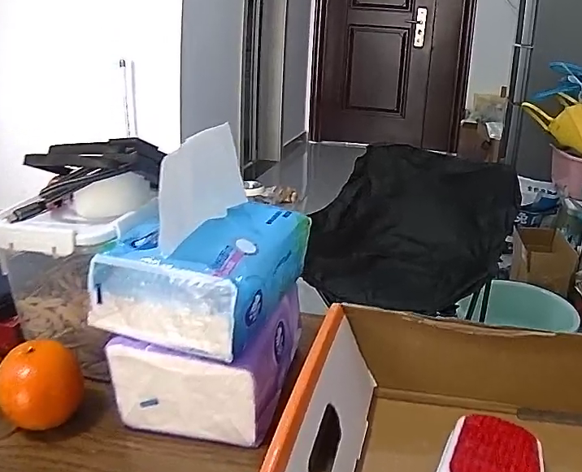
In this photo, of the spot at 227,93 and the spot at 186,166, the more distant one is the spot at 227,93.
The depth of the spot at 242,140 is 3.55 metres.
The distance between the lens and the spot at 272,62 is 3.85 metres.
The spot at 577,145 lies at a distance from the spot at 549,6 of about 0.75 metres.
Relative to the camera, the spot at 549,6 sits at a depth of 2.50 metres.
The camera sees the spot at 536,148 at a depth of 2.68 metres.
